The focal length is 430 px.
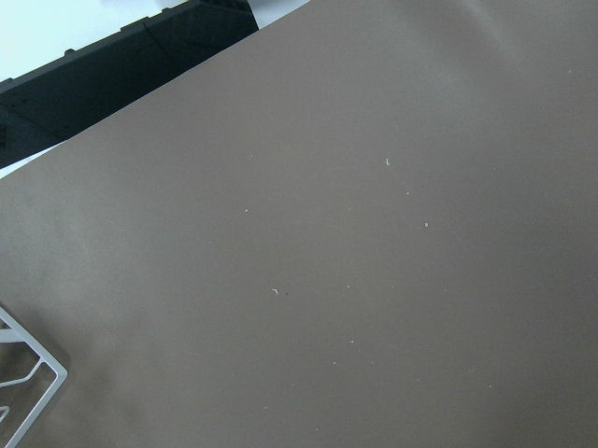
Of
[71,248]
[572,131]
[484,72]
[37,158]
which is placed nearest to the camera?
[572,131]

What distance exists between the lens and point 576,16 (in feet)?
1.379

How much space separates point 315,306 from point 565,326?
21.5cm

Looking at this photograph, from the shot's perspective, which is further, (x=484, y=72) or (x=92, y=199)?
(x=92, y=199)

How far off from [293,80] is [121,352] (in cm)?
32.7

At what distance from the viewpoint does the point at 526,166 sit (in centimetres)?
40.0

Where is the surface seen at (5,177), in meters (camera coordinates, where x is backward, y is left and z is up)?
(-0.492, 0.334, 0.055)

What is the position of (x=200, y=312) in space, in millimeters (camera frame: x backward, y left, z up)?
(-422, 96, -83)

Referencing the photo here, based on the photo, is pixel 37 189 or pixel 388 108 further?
pixel 37 189

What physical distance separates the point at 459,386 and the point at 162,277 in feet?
0.967

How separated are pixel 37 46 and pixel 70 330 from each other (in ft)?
1.521

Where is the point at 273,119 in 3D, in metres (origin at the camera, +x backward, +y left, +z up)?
(-0.452, 0.027, 0.112)

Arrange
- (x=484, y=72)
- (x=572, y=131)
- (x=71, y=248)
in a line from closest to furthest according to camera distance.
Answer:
(x=572, y=131) → (x=484, y=72) → (x=71, y=248)

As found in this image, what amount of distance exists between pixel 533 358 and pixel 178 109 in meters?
0.420

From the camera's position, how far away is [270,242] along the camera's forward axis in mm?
425

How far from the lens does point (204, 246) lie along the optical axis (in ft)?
1.428

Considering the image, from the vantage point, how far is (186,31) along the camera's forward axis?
1.525ft

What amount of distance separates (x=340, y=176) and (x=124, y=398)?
0.981ft

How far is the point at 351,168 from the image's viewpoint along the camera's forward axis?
16.82 inches

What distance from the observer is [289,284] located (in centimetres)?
41.4

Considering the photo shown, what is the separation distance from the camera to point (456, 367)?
375 mm

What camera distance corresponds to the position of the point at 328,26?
46.4cm

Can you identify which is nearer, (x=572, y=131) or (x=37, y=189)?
(x=572, y=131)
